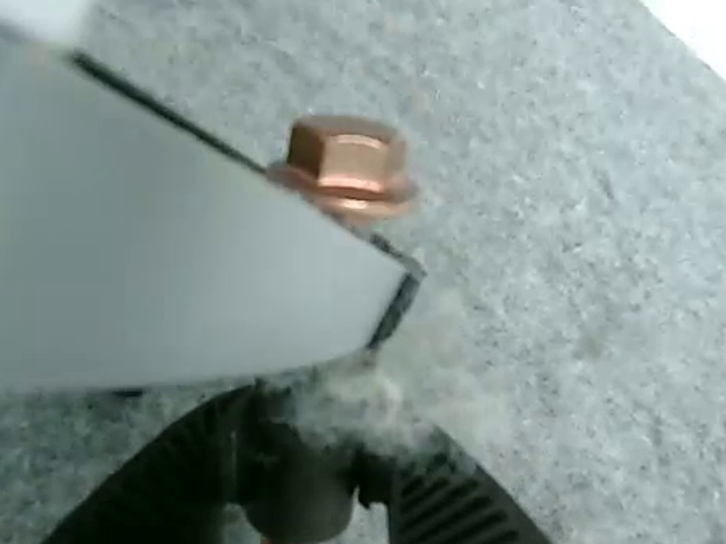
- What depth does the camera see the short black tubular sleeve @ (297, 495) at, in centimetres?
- 11.5 centimetres.
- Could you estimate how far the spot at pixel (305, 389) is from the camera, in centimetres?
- 11.4 centimetres.
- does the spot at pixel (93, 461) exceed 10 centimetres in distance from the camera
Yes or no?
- Yes.
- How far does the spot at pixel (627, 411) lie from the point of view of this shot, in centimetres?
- 24.8 centimetres.
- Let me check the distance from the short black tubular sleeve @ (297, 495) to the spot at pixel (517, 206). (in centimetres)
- 19.3 centimetres.
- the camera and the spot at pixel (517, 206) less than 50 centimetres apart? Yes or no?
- Yes.
